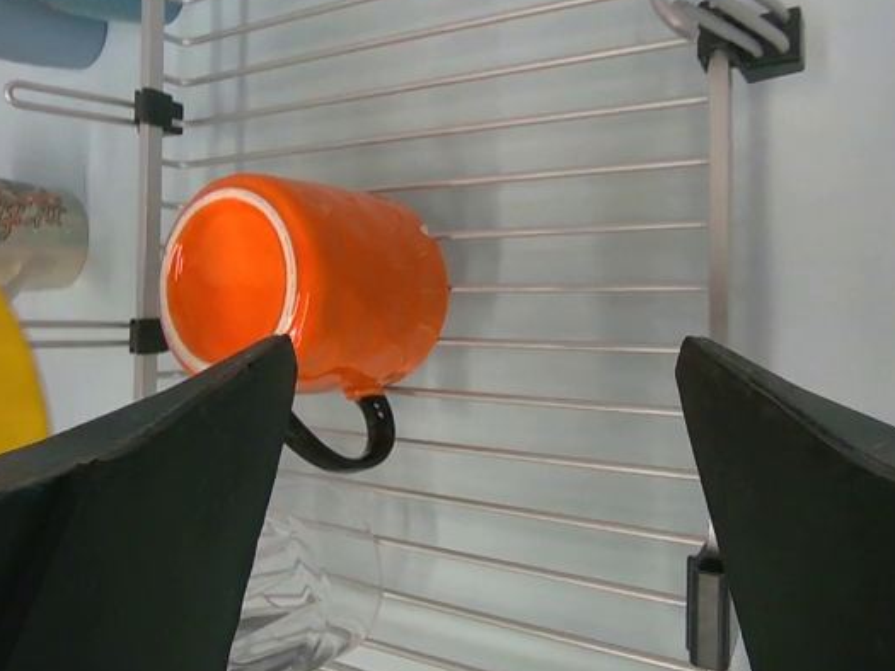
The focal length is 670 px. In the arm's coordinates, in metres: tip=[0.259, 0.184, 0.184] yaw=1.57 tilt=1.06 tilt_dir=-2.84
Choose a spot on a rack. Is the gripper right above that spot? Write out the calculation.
Rack: at (541, 513)
Spot straight below the gripper: (669, 347)
Offset right in the image ≈ -0.064 m
Offset up in the image ≈ -0.078 m
Image right, in the arm's axes = (cos(yaw), sin(yaw)) = (cos(1.57), sin(1.57)) = (0.001, 1.000)
Image up, in the arm's axes = (-sin(yaw), cos(yaw)) = (-1.000, 0.001)
Move = offset right · image right + offset up · image up = -0.064 · (0.001, 1.000) + (-0.078) · (-1.000, 0.001) = (0.078, -0.064) m
New position = tip + move = (0.259, 0.184) + (0.078, -0.064) = (0.337, 0.120) m
Distance to move = √(0.078² + (-0.064)²) = 0.101 m
Lined up (within 0.02 m)? 0.101 ≥ 0.02, so no
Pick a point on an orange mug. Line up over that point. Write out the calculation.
Orange mug: at (333, 266)
Spot straight below the gripper: (669, 347)
Offset right in the image ≈ -0.094 m
Offset up in the image ≈ 0.031 m
Image right, in the arm's axes = (cos(yaw), sin(yaw)) = (cos(1.57), sin(1.57)) = (0.001, 1.000)
Image up, in the arm's axes = (-sin(yaw), cos(yaw)) = (-1.000, 0.001)
Move = offset right · image right + offset up · image up = -0.094 · (0.001, 1.000) + 0.031 · (-1.000, 0.001) = (-0.031, -0.094) m
New position = tip + move = (0.259, 0.184) + (-0.031, -0.094) = (0.228, 0.090) m
Distance to move = √((-0.031)² + (-0.094)²) = 0.099 m
Already lined up (within 0.02 m)? 0.099 ≥ 0.02, so no
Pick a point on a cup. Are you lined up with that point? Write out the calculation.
Cup: at (26, 232)
Spot straight below the gripper: (669, 347)
Offset right in the image ≈ -0.409 m
Offset up in the image ≈ 0.079 m
Image right, in the arm's axes = (cos(yaw), sin(yaw)) = (cos(1.57), sin(1.57)) = (0.001, 1.000)
Image up, in the arm's axes = (-sin(yaw), cos(yaw)) = (-1.000, 0.001)
Move = offset right · image right + offset up · image up = -0.409 · (0.001, 1.000) + 0.079 · (-1.000, 0.001) = (-0.079, -0.409) m
New position = tip + move = (0.259, 0.184) + (-0.079, -0.409) = (0.180, -0.225) m
Distance to move = √((-0.079)² + (-0.409)²) = 0.417 m
Lined up (within 0.02 m)? 0.417 ≥ 0.02, so no
